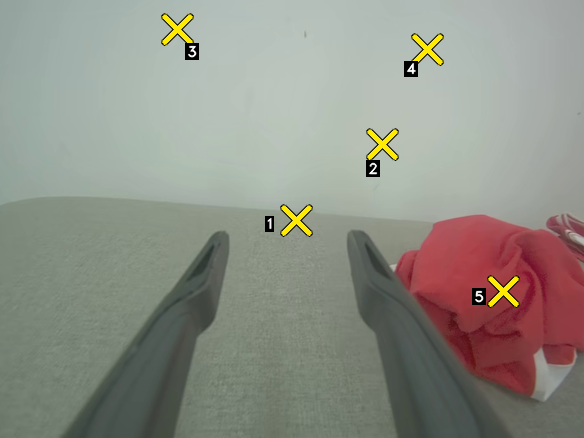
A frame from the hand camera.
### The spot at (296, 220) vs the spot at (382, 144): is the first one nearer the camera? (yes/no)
yes

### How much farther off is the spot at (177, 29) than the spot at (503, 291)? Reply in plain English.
Just about 273 mm.

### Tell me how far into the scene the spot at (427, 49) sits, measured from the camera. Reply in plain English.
The spot at (427, 49) sits about 511 mm away.

